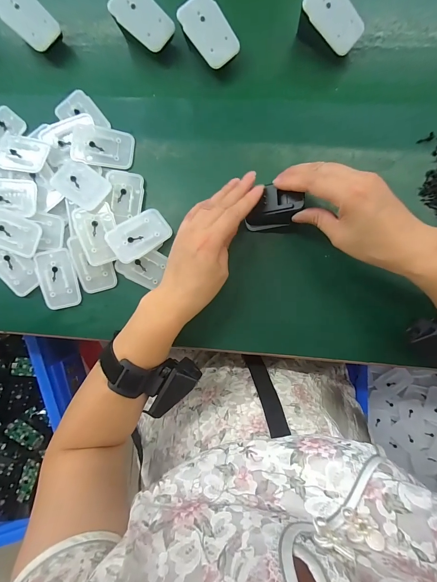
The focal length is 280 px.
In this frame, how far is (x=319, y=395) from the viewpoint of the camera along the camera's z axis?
362 mm

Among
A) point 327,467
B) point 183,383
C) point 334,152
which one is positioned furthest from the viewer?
point 334,152

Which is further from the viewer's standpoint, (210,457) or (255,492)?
(210,457)

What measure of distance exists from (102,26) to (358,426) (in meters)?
0.590

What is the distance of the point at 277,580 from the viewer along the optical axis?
149 millimetres

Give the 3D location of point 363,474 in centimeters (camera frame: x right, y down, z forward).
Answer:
(10.7, 13.6, 20.7)

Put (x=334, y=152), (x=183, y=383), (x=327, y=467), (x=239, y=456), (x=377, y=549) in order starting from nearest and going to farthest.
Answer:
(x=377, y=549)
(x=327, y=467)
(x=239, y=456)
(x=183, y=383)
(x=334, y=152)

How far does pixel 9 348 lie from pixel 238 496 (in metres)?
0.489

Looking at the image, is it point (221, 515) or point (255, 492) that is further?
point (255, 492)

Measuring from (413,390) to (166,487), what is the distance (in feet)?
1.810

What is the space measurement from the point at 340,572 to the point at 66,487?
221 mm

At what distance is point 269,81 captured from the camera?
1.083ft

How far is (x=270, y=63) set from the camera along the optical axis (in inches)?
12.99

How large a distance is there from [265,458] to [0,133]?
0.458 m

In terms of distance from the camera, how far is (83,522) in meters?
0.232

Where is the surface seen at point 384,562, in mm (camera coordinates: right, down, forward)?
(98, 160, 165)

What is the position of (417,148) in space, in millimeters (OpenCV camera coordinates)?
(224, -161, 315)

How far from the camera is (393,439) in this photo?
56.6 centimetres

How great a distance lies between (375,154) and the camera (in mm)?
319

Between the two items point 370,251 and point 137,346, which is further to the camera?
point 137,346

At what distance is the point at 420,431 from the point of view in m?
0.561

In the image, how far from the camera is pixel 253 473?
235 mm

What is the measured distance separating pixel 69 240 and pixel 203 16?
285mm
